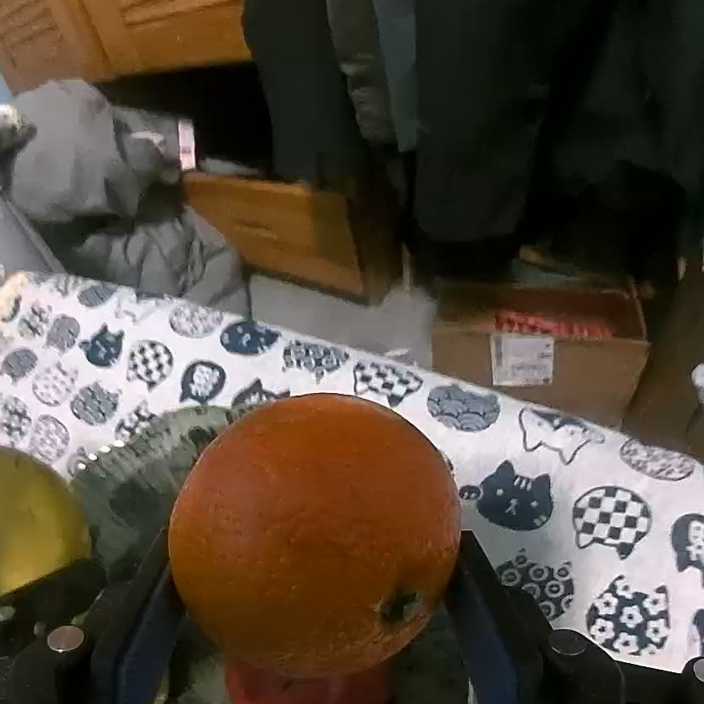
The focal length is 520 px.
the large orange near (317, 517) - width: 53mm
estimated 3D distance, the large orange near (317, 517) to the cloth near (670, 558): 203mm
